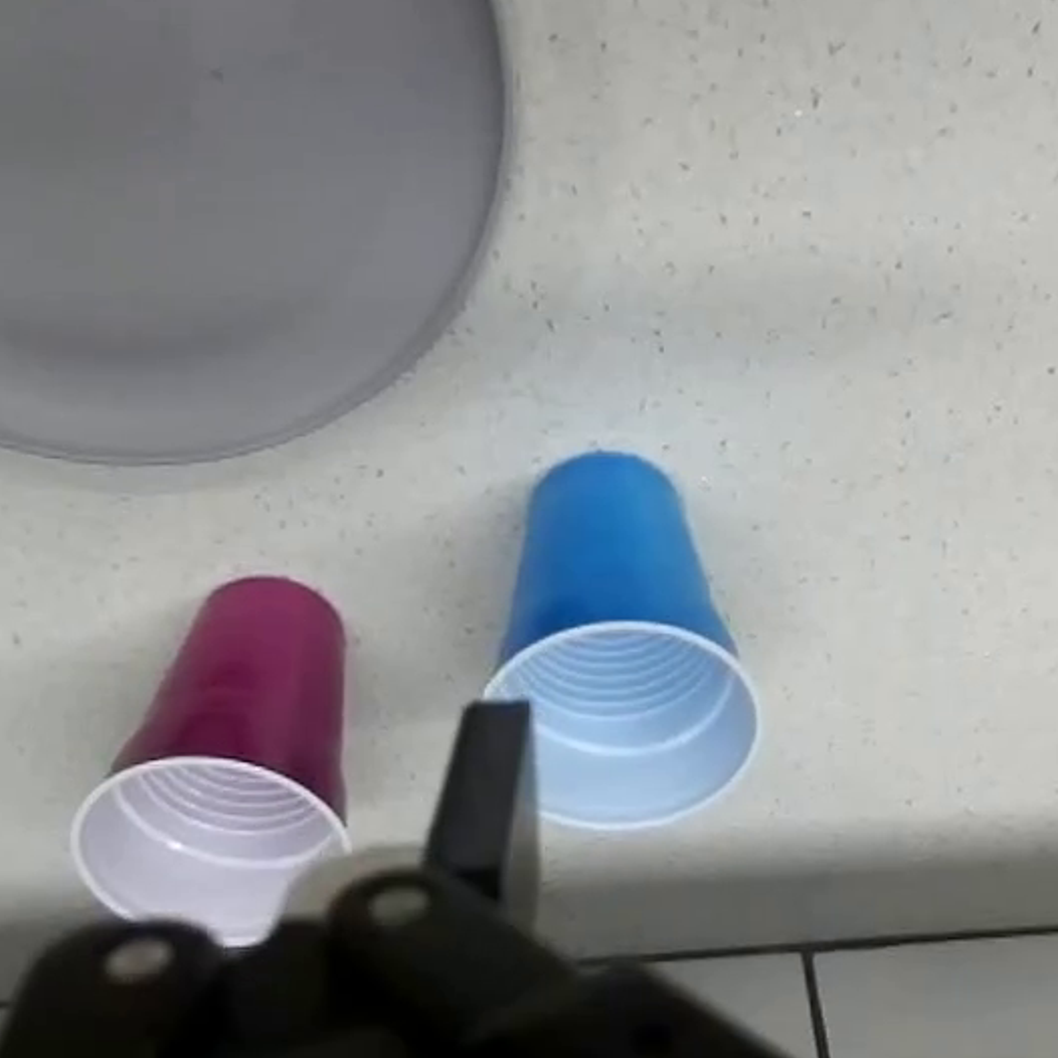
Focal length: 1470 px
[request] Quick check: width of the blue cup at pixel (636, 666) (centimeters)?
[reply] 7.7
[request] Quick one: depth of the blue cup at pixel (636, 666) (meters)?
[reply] 0.511
